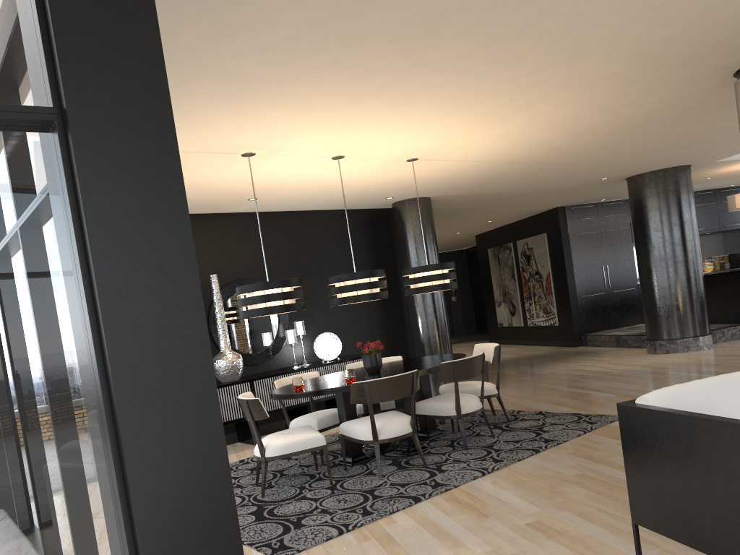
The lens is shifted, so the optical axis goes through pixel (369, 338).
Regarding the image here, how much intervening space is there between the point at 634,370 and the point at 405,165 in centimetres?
439

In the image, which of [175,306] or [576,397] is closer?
[175,306]

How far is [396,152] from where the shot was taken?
5.91 m

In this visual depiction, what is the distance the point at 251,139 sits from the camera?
15.8 feet

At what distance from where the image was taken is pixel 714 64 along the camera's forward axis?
15.2 feet

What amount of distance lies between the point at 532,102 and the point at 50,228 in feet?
13.3

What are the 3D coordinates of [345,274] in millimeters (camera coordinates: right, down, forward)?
(-210, -552, 5531)

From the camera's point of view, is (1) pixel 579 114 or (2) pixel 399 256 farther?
(2) pixel 399 256

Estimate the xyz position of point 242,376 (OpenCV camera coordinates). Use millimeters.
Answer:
(-1531, 450, 7656)

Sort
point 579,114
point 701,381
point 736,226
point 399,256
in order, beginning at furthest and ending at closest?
point 736,226, point 399,256, point 579,114, point 701,381

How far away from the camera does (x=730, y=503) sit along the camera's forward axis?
242 cm

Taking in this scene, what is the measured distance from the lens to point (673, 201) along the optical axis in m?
9.39

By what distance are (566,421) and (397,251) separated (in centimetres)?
410

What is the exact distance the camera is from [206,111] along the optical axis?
4039 millimetres

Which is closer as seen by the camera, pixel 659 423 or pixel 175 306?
pixel 175 306

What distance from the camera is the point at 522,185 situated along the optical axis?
353 inches

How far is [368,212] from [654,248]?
4.36m

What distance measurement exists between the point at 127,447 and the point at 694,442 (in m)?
2.12

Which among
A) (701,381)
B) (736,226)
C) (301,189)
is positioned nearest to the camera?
(701,381)

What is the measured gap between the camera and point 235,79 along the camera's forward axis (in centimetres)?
359

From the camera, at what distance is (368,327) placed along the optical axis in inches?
350

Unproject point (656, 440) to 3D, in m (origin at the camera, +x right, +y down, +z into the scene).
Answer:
(1.24, 0.44, 2.76)

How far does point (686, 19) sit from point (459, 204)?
623 centimetres
